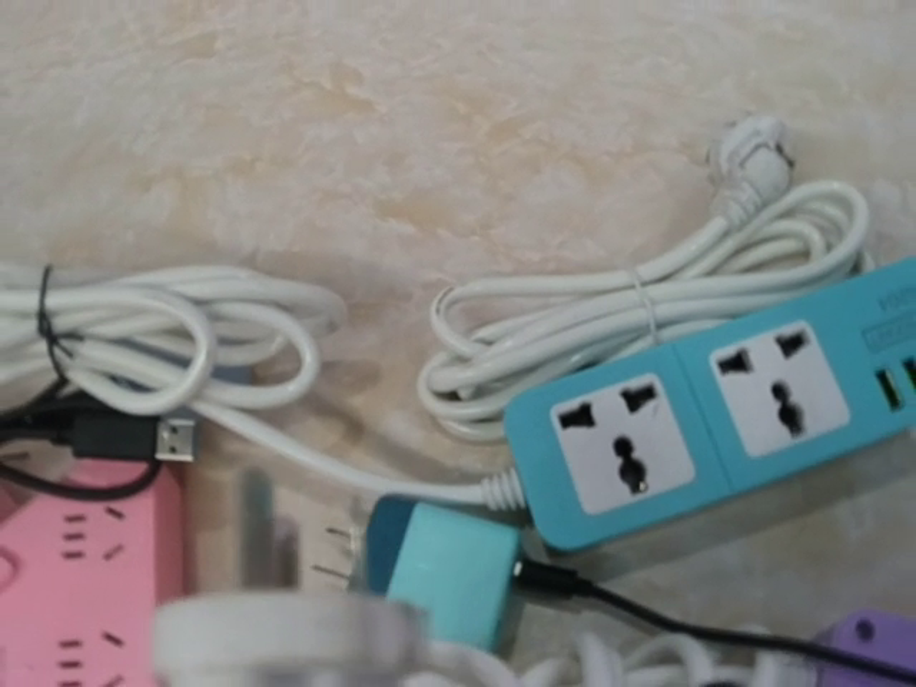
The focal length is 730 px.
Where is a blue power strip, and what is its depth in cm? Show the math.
Pixel: (647, 437)
Endpoints: (704, 332), (757, 485)
Apparent size = sqrt((757 - 704)^2 + (485 - 332)^2) = 162 px
Physical size ≈ 4.7 cm
Depth = focal length * physical size / apparent size = 730 * 4.7 / 162 = 21.2 cm
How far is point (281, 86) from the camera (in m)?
0.37
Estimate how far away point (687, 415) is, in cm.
20.4
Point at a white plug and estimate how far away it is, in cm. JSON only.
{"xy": [749, 161], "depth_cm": 24.5}
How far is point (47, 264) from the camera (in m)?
0.33
